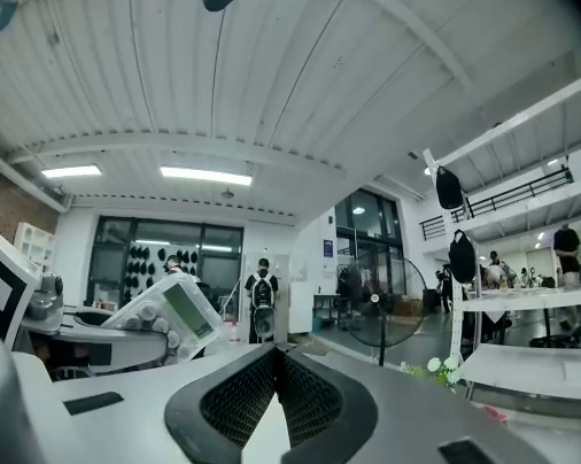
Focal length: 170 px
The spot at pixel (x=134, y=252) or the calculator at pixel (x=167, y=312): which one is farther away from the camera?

Out of the spot at pixel (x=134, y=252) and the calculator at pixel (x=167, y=312), the one further from the camera is the spot at pixel (x=134, y=252).

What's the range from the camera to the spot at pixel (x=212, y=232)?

The distance between the lens and the spot at pixel (x=212, y=232) is 366.8 cm.

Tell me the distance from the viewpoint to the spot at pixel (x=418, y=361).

The spot at pixel (x=418, y=361) appears at a camera distance of 149.5 cm.

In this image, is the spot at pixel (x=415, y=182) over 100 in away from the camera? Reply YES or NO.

YES

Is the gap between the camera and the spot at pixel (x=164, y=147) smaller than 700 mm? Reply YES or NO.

NO

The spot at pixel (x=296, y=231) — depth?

The range from the camera to the spot at pixel (x=296, y=231) is 416.4 cm.

